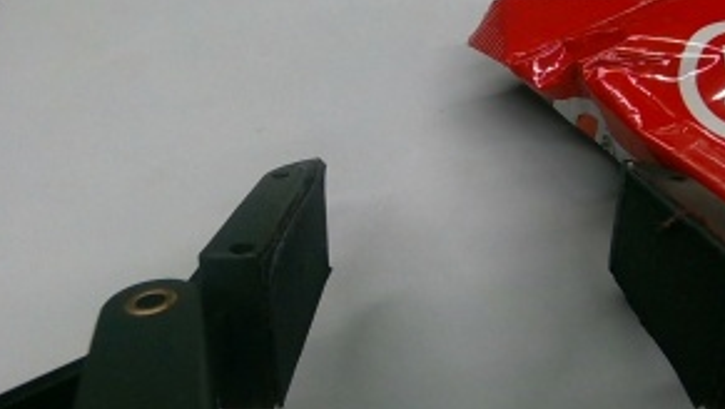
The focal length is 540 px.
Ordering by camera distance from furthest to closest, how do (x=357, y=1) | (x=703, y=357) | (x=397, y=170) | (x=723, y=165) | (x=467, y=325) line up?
(x=357, y=1) → (x=397, y=170) → (x=467, y=325) → (x=723, y=165) → (x=703, y=357)

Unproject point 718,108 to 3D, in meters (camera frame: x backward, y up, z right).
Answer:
(-0.093, 0.018, 0.066)

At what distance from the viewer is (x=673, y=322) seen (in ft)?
0.237

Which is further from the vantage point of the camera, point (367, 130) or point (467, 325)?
point (367, 130)

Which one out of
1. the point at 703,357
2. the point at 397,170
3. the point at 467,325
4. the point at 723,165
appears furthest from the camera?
the point at 397,170

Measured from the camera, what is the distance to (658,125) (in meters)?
0.094

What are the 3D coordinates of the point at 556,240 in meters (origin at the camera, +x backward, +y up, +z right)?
(-0.120, -0.008, 0.044)

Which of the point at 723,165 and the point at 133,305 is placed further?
the point at 723,165

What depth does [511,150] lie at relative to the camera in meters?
0.135

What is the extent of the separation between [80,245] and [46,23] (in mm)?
102

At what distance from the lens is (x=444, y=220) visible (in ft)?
0.421

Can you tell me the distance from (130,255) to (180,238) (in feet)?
0.040

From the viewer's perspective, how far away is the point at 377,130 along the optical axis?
146 mm

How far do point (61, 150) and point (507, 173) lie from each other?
0.126 metres

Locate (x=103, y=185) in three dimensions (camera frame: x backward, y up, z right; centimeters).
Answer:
(-15.3, 0.5, -6.9)

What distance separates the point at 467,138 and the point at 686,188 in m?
0.069

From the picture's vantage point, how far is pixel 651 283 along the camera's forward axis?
78 mm

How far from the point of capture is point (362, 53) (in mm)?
164

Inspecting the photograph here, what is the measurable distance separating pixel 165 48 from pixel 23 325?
9.3 cm

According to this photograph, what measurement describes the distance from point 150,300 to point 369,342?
2.23 inches

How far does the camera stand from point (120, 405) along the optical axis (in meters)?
0.055

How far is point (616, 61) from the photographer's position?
10.0cm
